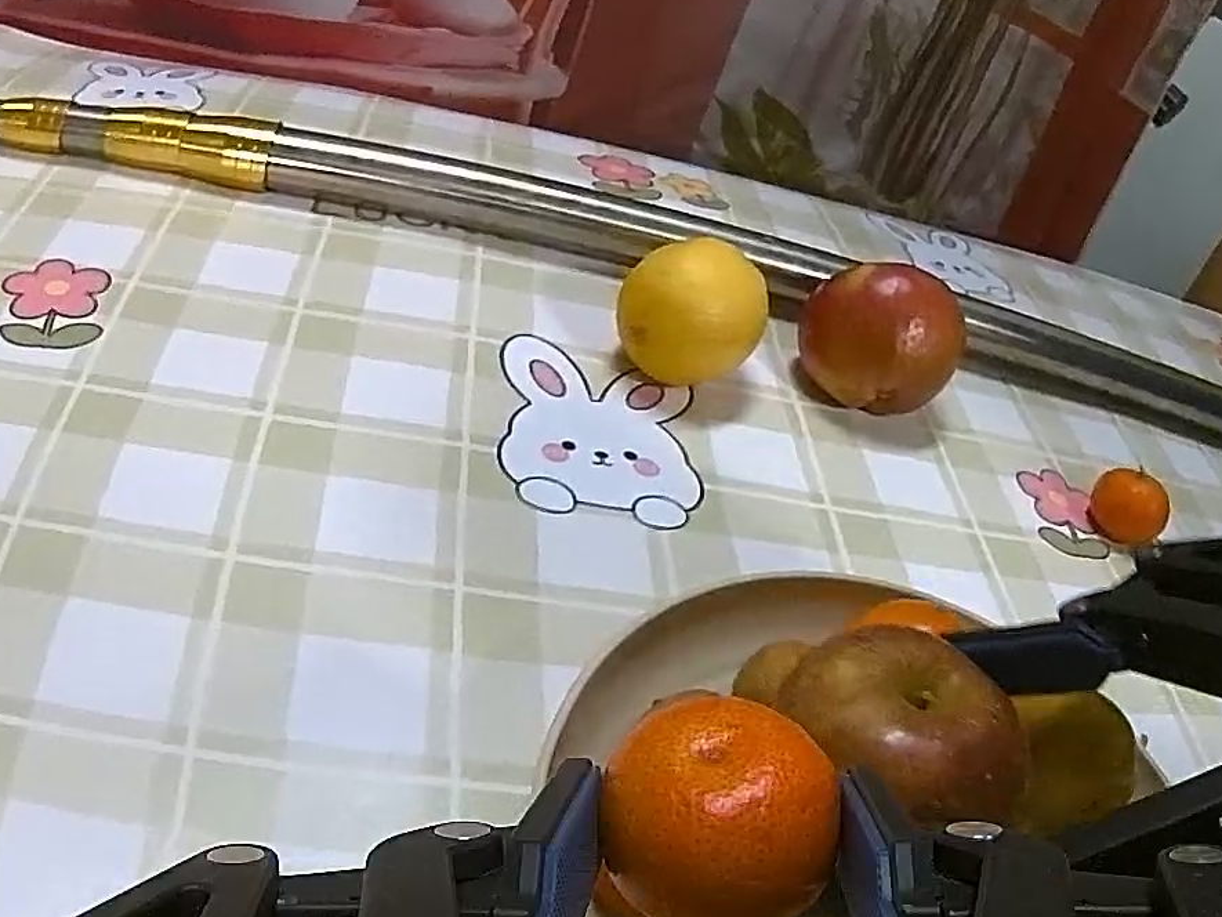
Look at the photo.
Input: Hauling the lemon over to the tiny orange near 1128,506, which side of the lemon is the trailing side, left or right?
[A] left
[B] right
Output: [A]
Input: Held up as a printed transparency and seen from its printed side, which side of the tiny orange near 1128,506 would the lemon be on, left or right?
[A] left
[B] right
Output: [A]
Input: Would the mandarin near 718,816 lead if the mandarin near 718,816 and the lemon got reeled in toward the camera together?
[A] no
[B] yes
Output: [B]
